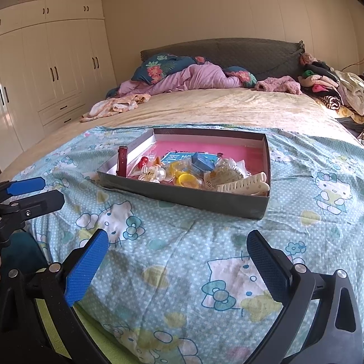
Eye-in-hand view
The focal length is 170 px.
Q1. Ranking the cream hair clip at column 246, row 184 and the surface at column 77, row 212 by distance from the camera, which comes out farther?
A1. The surface at column 77, row 212

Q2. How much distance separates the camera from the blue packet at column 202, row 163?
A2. Around 28 centimeters

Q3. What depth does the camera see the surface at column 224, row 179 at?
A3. Around 25 centimeters

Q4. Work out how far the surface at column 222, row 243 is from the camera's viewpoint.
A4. Around 21 centimeters

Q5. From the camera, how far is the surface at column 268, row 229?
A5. Around 20 centimeters

